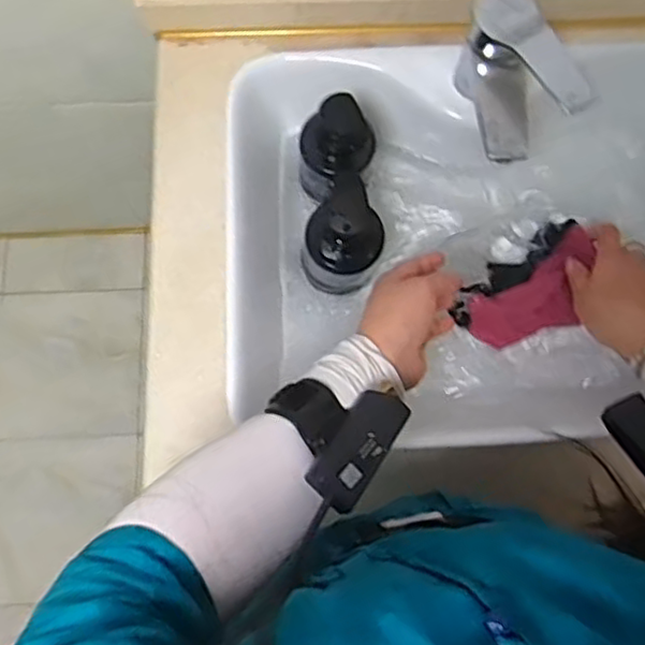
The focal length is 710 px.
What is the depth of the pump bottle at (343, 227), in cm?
62.2
